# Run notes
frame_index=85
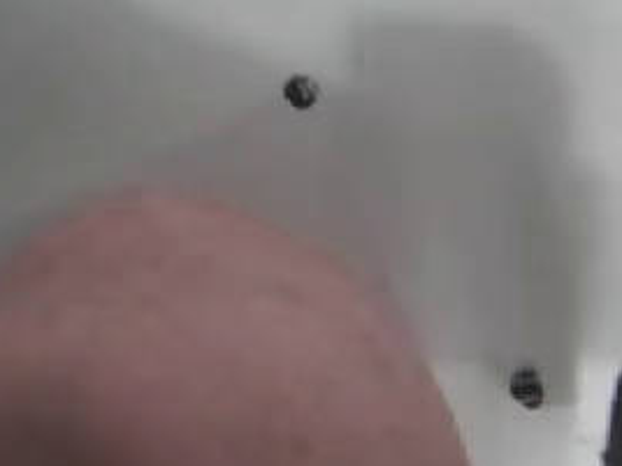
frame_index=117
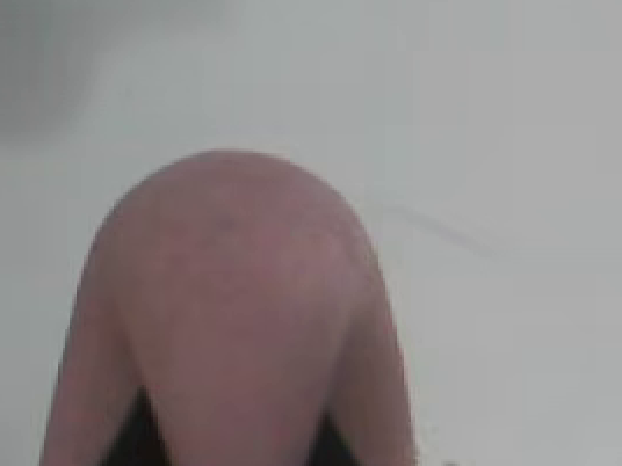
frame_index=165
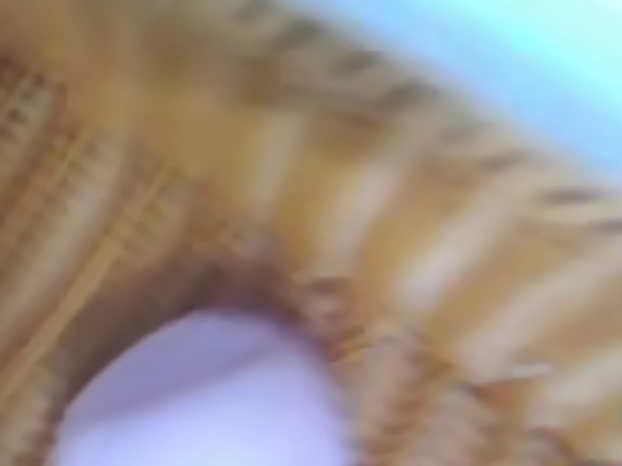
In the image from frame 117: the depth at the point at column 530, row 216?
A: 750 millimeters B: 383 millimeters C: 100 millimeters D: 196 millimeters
B
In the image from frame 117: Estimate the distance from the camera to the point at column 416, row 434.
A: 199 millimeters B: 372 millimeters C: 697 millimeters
B
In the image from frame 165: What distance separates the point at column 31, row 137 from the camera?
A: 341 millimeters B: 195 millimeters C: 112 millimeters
A
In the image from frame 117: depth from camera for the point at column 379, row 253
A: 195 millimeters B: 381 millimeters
B
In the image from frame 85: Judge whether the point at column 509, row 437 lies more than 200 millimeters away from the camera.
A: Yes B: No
B
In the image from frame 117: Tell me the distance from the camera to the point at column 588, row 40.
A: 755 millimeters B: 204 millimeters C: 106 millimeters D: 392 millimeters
D
